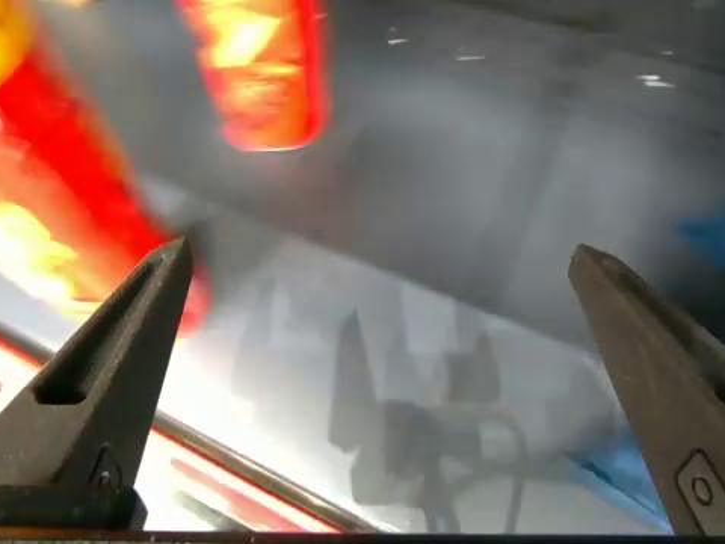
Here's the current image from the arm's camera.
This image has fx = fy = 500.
Relative to the camera, pixel [106, 381] sits at a depth of 3.0 in.
Pixel [357, 487] appears at a camera distance of 9.6 in.
In this photo, of pixel [129, 313] and pixel [124, 88], the more distant one is pixel [124, 88].
Of the pair pixel [515, 374] and pixel [698, 355], the one farther out is pixel [515, 374].
distance from pixel [357, 487] to pixel [515, 374] is roughly 4.0 in
